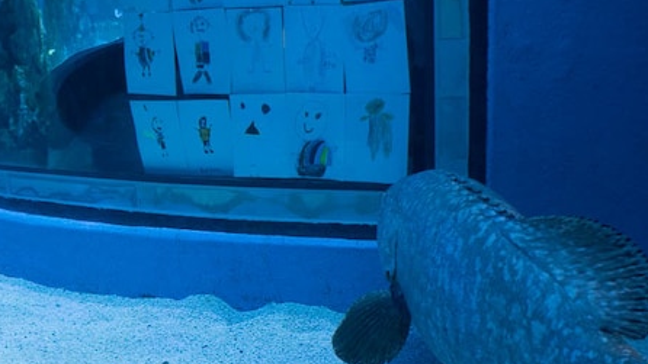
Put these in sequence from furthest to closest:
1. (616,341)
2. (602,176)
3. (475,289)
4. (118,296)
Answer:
(118,296) → (602,176) → (475,289) → (616,341)

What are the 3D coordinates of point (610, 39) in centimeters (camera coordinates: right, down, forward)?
(157, -78, 430)

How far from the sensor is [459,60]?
180 inches

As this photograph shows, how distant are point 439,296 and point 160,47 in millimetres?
2976

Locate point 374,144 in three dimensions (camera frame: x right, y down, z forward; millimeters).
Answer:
(325, -250, 4973)

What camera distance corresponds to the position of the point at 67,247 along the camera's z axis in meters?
5.51

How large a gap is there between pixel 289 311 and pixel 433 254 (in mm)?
1776

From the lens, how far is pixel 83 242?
545cm

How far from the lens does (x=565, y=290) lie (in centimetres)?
275

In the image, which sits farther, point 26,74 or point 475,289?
point 26,74

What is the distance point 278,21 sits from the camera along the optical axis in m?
4.97

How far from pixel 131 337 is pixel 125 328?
0.50 feet

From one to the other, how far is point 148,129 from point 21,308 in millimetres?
1689

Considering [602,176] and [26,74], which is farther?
[26,74]

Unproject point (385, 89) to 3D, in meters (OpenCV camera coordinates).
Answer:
(0.39, -0.61, 4.89)

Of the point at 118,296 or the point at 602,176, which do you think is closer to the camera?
the point at 602,176

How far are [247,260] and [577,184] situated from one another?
217cm

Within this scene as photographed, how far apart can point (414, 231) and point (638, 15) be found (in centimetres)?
181

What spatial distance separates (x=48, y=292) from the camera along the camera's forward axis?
18.0 feet

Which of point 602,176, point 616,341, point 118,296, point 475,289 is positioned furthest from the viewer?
point 118,296

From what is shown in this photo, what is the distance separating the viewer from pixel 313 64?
4.99 metres

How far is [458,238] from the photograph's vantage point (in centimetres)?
330

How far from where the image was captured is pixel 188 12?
202 inches
